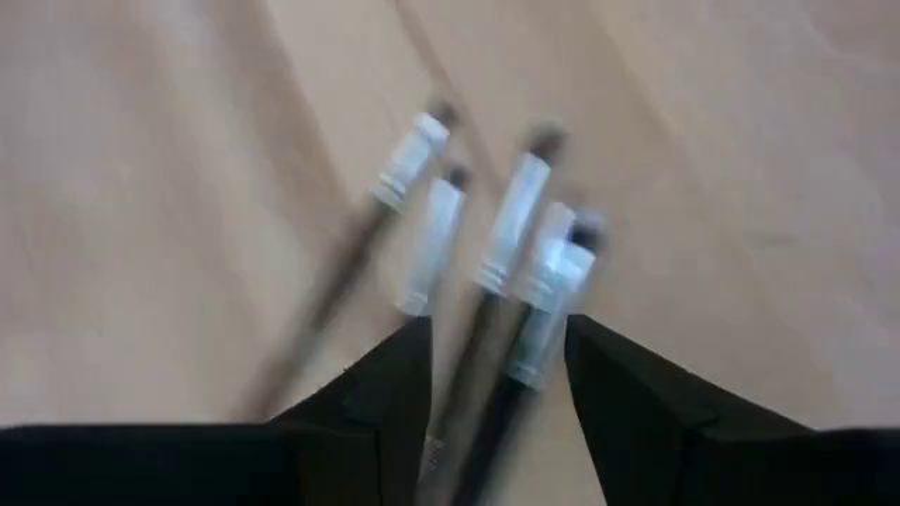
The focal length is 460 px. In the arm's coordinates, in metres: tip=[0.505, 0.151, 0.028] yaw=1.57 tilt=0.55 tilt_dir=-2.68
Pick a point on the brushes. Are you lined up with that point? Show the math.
Brushes: pixel (484, 267)
Spot straight below the gripper: (507, 329)
Offset right in the image ≈ -0.006 m
Offset up in the image ≈ 0.018 m
Image right, in the arm's axes = (cos(yaw), sin(yaw)) = (cos(1.57), sin(1.57)) = (0.001, 1.000)
Image up, in the arm's axes = (-sin(yaw), cos(yaw)) = (-1.000, 0.001)
Move = offset right · image right + offset up · image up = -0.006 · (0.001, 1.000) + 0.018 · (-1.000, 0.001) = (-0.018, -0.006) m
Goal = tip + move = (0.505, 0.151) + (-0.018, -0.006) = (0.487, 0.145) m
Distance to move = √((-0.018)² + (-0.006)²) = 0.019 m
Lined up (within 0.02 m)? 0.019 < 0.02, so yes
